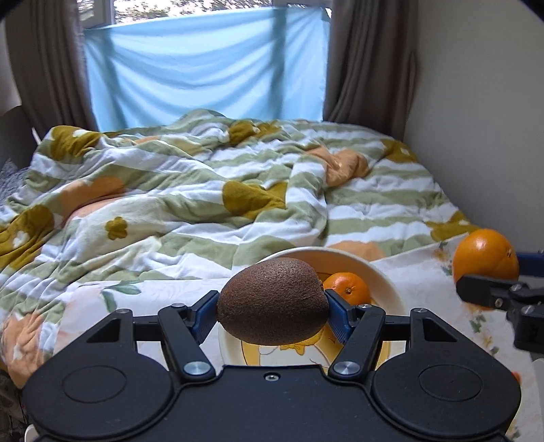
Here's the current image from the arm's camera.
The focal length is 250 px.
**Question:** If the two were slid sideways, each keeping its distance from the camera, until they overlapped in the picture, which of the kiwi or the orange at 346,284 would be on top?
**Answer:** The kiwi.

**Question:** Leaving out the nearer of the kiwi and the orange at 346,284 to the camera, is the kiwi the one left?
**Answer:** No.

